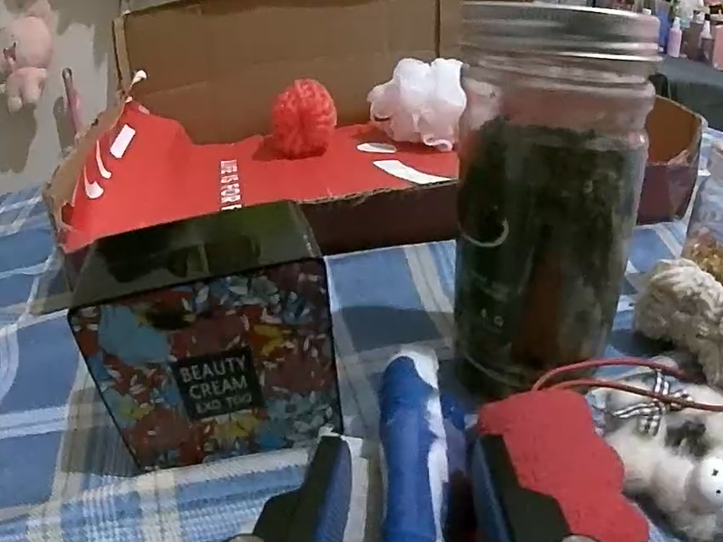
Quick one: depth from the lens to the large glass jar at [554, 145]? Its depth is about 5.0 inches.
